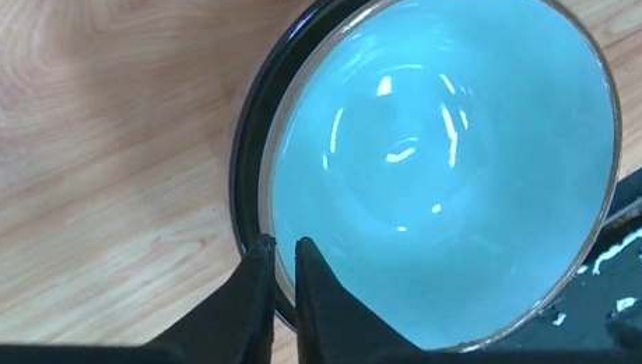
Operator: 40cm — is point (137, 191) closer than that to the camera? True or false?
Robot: True
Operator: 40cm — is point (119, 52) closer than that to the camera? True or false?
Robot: True
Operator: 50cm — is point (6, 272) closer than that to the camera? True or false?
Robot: True
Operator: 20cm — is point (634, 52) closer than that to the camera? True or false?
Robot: False
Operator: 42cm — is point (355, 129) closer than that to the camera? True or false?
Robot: True
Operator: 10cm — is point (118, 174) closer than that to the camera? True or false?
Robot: False
